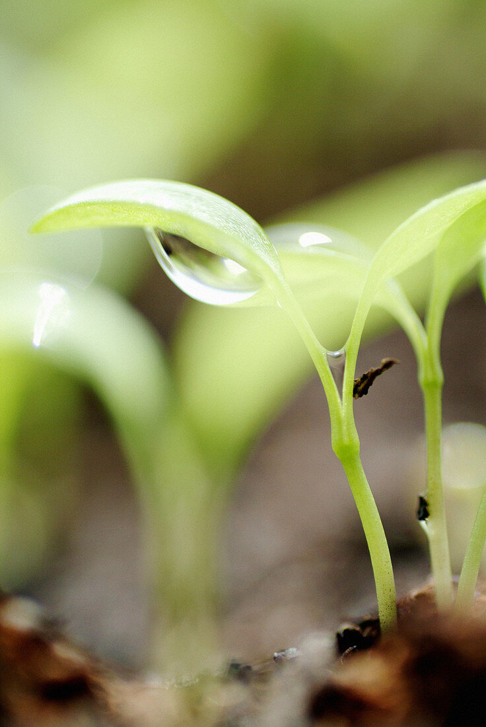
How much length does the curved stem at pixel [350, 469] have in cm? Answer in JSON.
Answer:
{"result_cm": 2.2}
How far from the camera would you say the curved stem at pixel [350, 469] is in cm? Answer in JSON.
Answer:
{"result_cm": 4.0}
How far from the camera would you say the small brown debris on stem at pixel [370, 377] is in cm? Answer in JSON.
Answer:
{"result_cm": 4.1}
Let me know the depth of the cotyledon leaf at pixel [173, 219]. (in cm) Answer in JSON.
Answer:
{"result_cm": 3.7}
